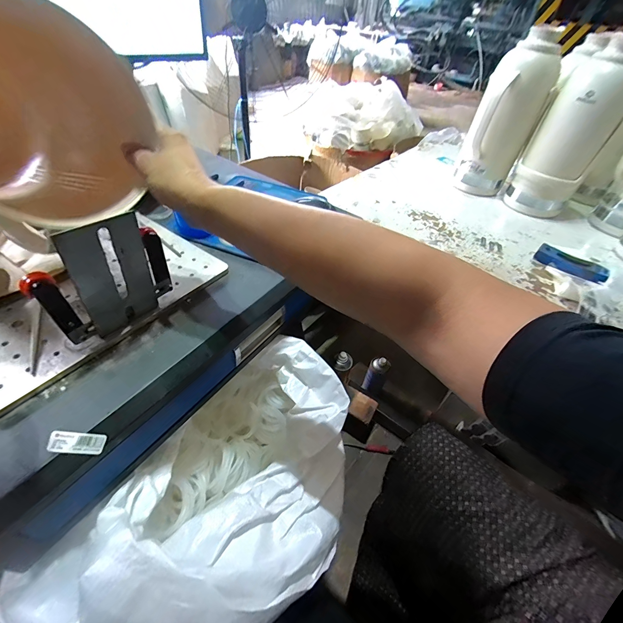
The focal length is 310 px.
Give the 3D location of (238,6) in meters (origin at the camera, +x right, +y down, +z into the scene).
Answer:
(-0.277, -1.153, 1.159)

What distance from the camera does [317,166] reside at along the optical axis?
134.4cm

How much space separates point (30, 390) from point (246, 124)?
1.502 meters

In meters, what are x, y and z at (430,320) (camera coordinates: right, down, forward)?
(0.089, 0.007, 0.229)

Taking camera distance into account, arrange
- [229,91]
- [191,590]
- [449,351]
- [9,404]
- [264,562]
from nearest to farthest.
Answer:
1. [449,351]
2. [191,590]
3. [9,404]
4. [264,562]
5. [229,91]

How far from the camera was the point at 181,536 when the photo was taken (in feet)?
1.051

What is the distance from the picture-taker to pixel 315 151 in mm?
1643

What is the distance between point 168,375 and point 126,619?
19.5 cm

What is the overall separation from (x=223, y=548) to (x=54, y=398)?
0.730 feet

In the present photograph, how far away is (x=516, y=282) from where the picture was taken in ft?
2.069

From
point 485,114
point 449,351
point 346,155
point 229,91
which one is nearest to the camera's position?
point 449,351

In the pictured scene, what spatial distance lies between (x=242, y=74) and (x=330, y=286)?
1.531 m

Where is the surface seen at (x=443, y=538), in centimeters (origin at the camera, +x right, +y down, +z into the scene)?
(19.2, 33.1, 44.6)

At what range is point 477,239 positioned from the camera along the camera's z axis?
0.742 m

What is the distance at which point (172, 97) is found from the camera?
6.536ft

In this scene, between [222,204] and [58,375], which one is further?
[58,375]

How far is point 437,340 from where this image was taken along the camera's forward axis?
8.95 inches

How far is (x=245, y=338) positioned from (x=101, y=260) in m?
0.186

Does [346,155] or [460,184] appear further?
[346,155]

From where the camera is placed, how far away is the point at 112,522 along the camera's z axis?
270mm

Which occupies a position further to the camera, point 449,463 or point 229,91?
point 229,91

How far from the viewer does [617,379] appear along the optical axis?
166mm

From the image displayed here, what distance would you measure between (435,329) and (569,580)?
39.8 cm
